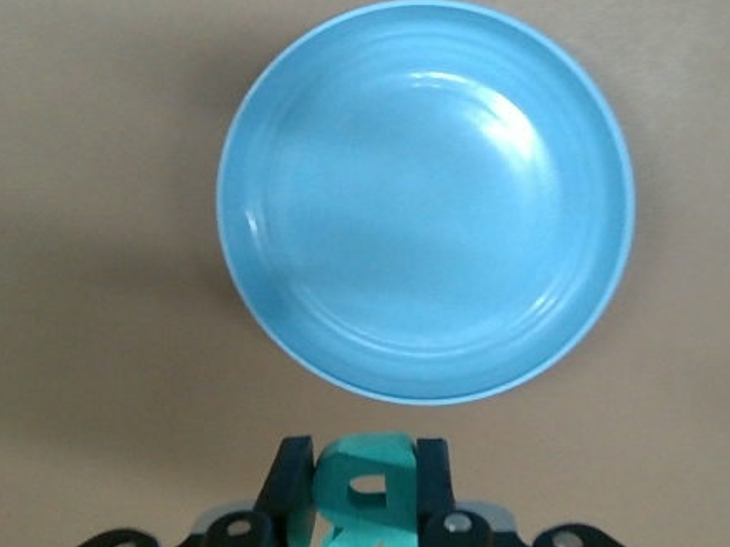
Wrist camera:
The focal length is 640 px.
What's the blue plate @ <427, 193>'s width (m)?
0.195 metres.
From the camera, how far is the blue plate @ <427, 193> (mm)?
321 millimetres.
